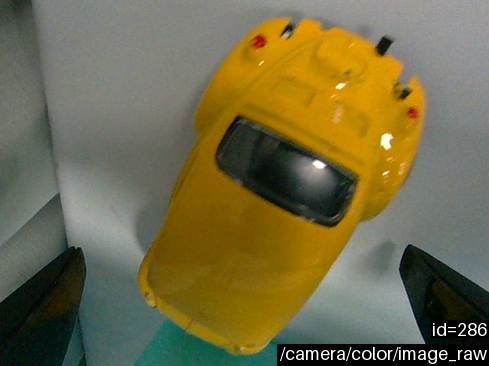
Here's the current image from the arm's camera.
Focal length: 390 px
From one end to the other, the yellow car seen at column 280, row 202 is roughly 8.2 cm.
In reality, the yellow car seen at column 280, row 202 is 3.6 cm wide.
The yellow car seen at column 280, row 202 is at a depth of 7.3 cm.
